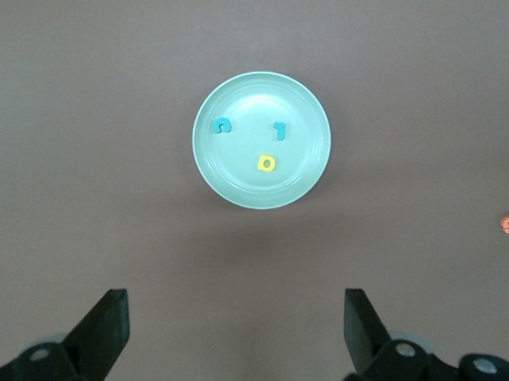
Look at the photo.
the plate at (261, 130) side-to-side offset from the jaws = 1 cm to the right
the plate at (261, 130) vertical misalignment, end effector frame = 7 cm up
